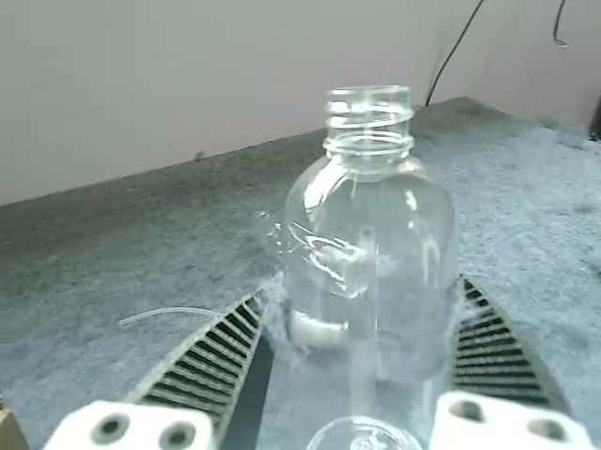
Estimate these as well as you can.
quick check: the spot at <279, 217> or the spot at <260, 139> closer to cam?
The spot at <279, 217>.
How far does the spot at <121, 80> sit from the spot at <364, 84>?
32.3 cm.
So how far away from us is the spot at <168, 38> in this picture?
42.0 cm.
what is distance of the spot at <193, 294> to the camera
30.7 cm.
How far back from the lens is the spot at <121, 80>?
41.4 cm.
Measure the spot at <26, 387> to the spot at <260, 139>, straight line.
37.2 cm.
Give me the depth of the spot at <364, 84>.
59.3 cm.
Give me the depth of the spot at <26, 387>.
24.1 cm.
